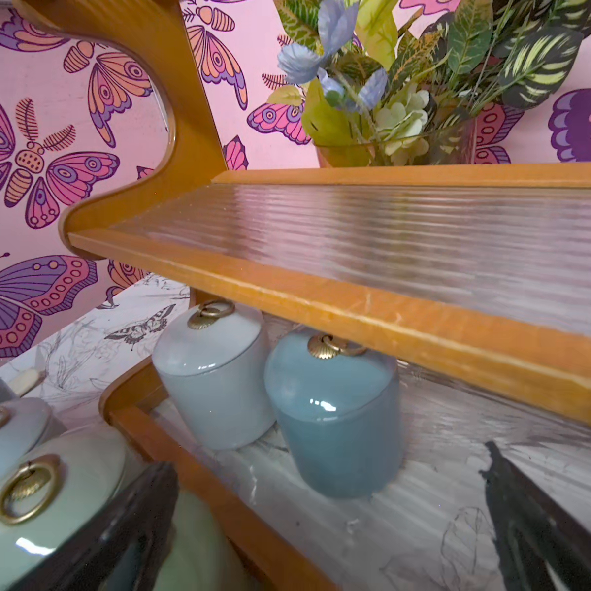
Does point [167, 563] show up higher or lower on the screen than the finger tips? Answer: In the picture, point [167, 563] appears lower than the finger tips.
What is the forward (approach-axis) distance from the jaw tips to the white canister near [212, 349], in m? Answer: About 0.106 meters along the axis.
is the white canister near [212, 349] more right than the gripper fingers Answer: no
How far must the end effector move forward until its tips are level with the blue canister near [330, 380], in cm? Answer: That'd be 6.9 centimeters.
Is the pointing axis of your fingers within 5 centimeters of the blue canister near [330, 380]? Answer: yes
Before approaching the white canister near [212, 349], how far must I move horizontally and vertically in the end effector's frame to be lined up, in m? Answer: Move the gripper 0.073 meters to the left and 0.035 meters down.
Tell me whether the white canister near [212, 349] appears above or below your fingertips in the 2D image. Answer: In the 2D image, the white canister near [212, 349] is above the fingertips.
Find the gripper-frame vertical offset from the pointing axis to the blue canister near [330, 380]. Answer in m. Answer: For the arm to point straight at the blue canister near [330, 380], its up/down shift in the gripper's own frame is 0.025 meters down.
